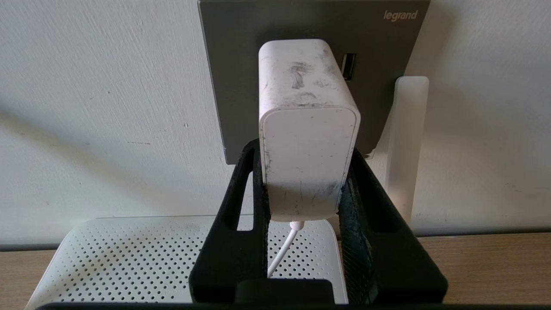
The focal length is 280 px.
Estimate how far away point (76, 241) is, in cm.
22.1
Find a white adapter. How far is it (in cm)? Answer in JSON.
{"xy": [308, 116], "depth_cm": 8.5}
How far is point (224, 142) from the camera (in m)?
0.160
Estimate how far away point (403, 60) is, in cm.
12.7
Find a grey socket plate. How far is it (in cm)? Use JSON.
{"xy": [243, 24], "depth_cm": 11.3}
